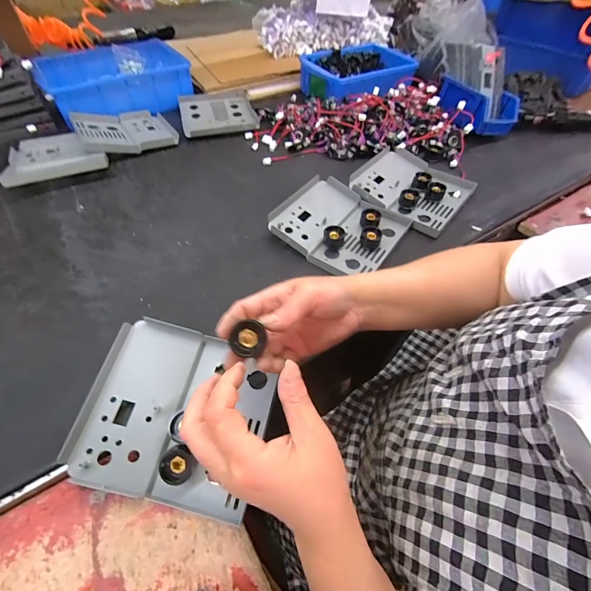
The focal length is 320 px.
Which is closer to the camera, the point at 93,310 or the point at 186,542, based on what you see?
the point at 186,542

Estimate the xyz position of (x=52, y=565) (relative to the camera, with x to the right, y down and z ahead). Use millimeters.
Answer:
(-202, 224, 267)

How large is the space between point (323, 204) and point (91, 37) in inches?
41.57

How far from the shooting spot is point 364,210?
505mm

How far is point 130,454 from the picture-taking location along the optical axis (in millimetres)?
302

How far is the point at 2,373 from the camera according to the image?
34.9cm

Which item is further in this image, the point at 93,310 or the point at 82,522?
the point at 93,310

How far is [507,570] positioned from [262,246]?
401 millimetres

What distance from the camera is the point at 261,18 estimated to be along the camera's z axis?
0.910 metres

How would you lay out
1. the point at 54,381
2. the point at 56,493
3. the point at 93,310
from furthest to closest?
the point at 93,310 > the point at 54,381 > the point at 56,493

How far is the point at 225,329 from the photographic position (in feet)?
0.875

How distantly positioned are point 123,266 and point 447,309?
0.415 meters

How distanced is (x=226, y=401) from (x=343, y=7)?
3.509 ft

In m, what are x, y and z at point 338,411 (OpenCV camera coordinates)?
(0.061, 0.165, 0.455)

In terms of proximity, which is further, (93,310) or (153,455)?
(93,310)

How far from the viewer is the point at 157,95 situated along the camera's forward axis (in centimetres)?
71.9

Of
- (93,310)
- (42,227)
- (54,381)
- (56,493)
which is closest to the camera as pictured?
(56,493)

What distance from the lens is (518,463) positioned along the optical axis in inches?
7.85

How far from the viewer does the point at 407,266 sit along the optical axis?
340 mm

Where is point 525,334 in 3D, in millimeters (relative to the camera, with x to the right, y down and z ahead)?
(147, 25, 205)

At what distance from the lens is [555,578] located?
153 mm

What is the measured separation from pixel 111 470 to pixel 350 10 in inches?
44.51

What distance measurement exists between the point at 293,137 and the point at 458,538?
653 mm
